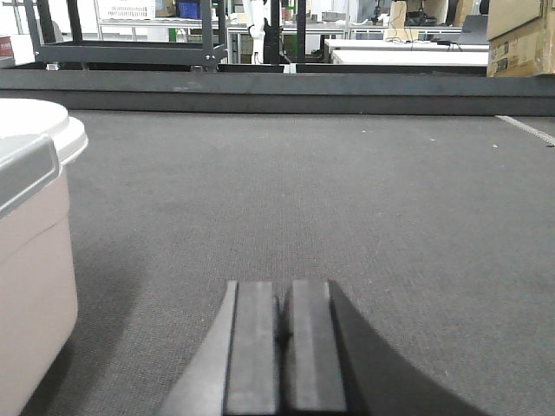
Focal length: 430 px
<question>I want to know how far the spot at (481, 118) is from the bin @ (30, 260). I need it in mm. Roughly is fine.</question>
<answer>around 960 millimetres</answer>
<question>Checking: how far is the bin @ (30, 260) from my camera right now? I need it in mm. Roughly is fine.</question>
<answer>around 228 millimetres</answer>
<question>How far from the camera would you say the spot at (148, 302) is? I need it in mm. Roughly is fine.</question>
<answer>around 351 millimetres</answer>
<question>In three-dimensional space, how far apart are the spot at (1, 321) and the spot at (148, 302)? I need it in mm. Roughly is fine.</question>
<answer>around 149 millimetres</answer>
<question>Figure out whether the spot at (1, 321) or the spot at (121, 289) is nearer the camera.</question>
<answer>the spot at (1, 321)</answer>
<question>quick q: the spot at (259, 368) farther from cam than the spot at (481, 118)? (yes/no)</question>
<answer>no</answer>
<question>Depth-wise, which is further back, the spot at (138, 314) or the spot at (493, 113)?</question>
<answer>the spot at (493, 113)</answer>
